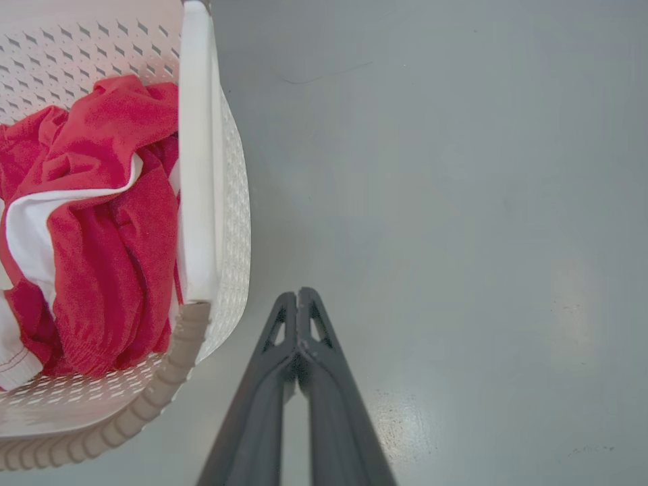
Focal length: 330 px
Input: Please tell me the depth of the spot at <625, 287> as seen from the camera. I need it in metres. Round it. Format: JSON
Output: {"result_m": 0.24}
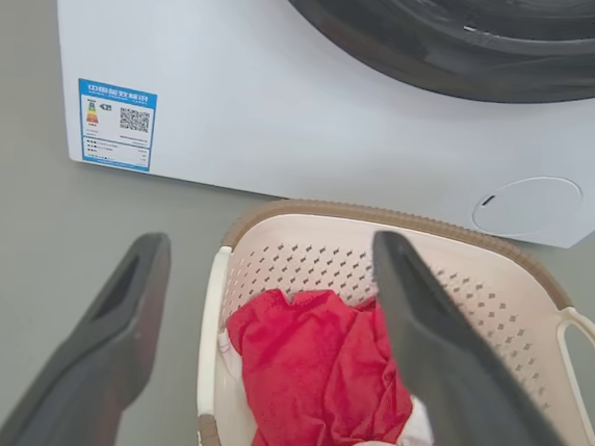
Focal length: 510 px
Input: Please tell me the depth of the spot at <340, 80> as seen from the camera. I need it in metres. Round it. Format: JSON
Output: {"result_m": 0.45}
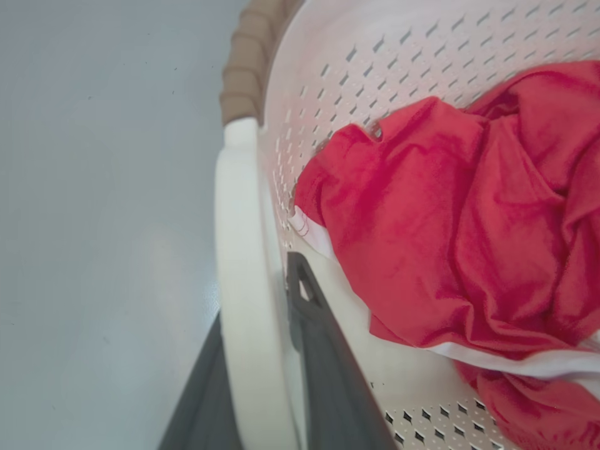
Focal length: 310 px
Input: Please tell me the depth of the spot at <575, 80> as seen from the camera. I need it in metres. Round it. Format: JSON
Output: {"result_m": 0.17}
